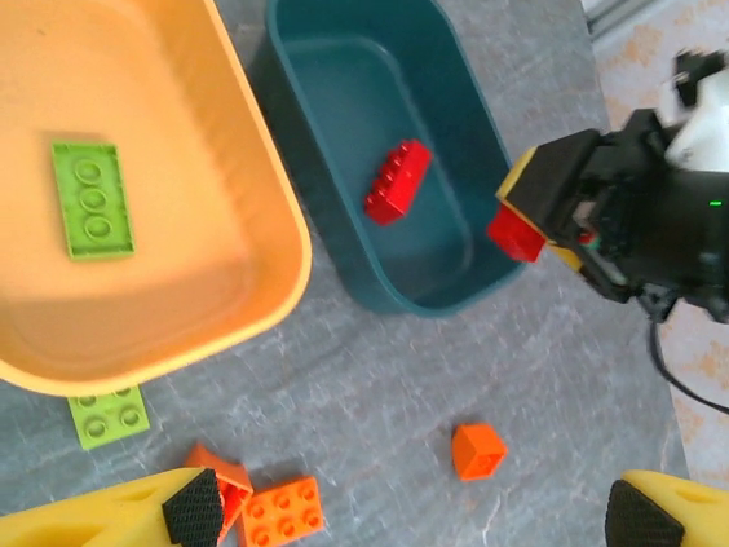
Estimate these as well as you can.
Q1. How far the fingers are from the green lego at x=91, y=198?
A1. roughly 10.7in

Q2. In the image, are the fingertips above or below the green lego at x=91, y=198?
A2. below

